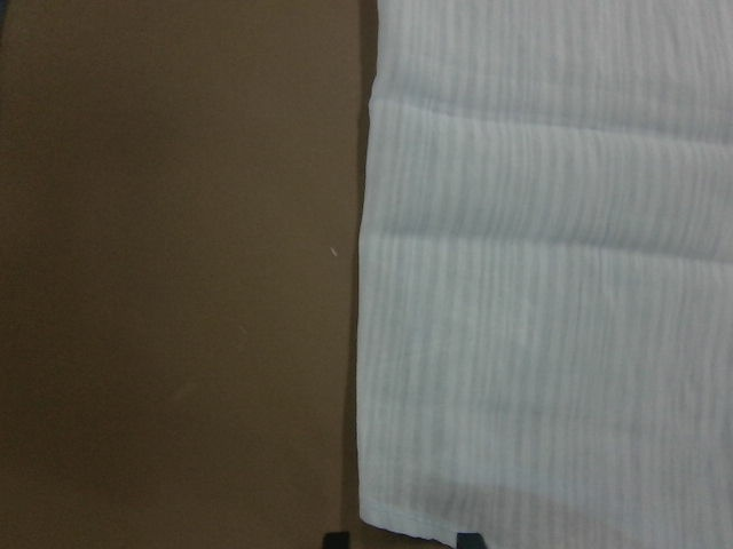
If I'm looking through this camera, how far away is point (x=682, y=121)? ~18.5 centimeters
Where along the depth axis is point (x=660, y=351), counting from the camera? ~17.6 centimeters
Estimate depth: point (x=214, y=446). ~15.9 centimeters
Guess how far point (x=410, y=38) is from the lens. ~17.7 centimeters
